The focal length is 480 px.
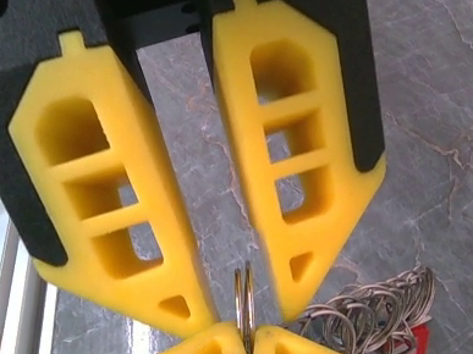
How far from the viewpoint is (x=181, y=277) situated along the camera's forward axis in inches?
3.57

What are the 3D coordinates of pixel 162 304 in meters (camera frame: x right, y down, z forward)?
(-0.014, 0.025, 0.094)

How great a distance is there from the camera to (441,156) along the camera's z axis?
0.275 metres

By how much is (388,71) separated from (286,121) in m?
0.260

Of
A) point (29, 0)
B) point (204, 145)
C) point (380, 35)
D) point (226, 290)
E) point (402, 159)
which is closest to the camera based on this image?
point (29, 0)

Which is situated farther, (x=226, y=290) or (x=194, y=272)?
(x=226, y=290)

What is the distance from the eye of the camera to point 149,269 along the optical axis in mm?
91

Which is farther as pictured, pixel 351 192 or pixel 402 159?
pixel 402 159

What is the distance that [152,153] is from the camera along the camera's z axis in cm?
8.6

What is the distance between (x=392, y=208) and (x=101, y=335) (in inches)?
6.80

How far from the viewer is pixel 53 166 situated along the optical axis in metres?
0.082

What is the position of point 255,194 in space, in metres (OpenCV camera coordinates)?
(0.004, 0.003, 0.088)

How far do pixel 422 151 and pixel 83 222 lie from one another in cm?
23.9

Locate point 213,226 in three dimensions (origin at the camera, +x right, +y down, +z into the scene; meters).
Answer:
(-0.013, 0.029, 0.282)

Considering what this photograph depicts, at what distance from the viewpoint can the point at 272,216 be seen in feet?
0.294

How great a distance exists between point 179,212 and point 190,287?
0.57 inches

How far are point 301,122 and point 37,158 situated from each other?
48 mm

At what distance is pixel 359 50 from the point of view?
83mm

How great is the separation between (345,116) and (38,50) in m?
0.053

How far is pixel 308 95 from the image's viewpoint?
0.277 ft

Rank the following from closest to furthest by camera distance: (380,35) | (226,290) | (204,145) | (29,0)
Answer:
1. (29,0)
2. (226,290)
3. (204,145)
4. (380,35)

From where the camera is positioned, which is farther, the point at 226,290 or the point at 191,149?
the point at 191,149

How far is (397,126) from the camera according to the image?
11.59 inches
